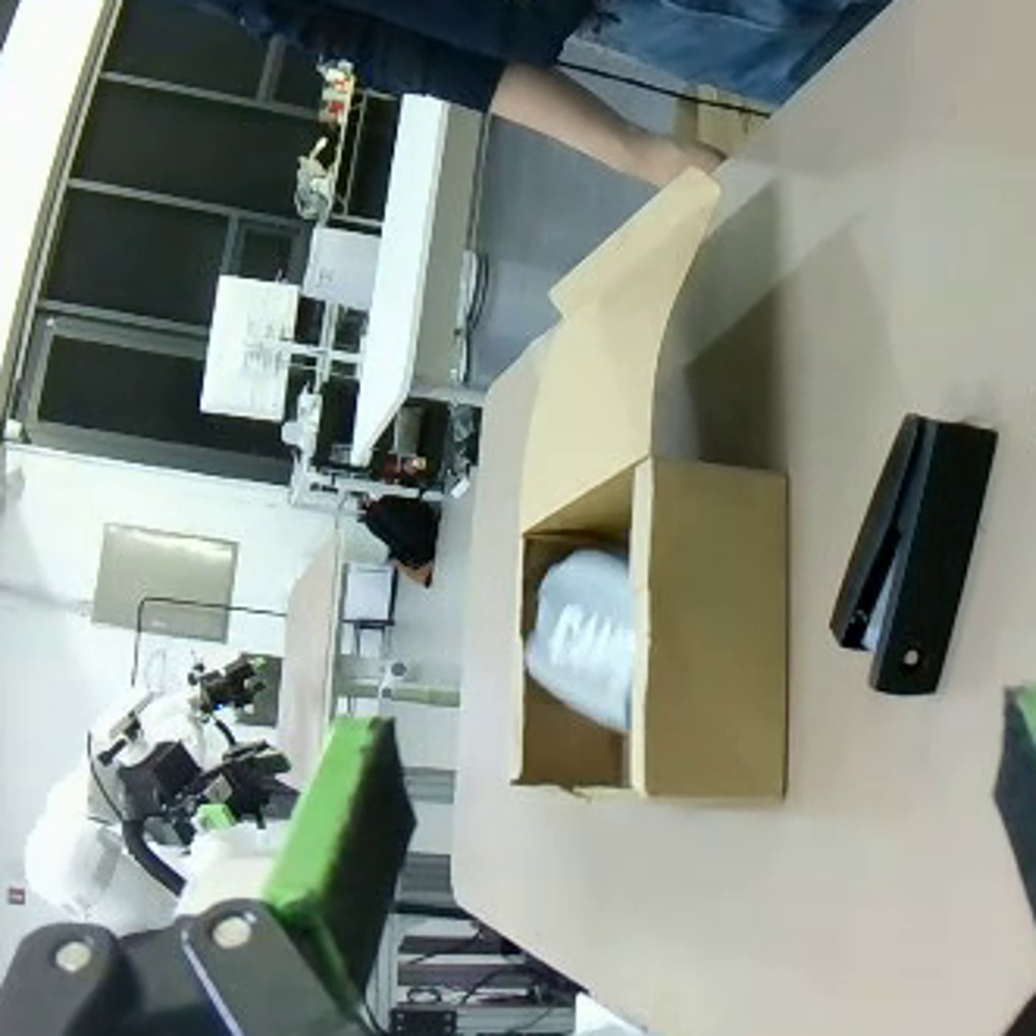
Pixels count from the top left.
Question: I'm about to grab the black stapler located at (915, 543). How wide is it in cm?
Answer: 5.0 centimetres

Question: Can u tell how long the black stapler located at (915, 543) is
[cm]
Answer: 11.8 centimetres

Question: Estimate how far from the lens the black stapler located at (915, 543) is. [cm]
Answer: 46.6 centimetres

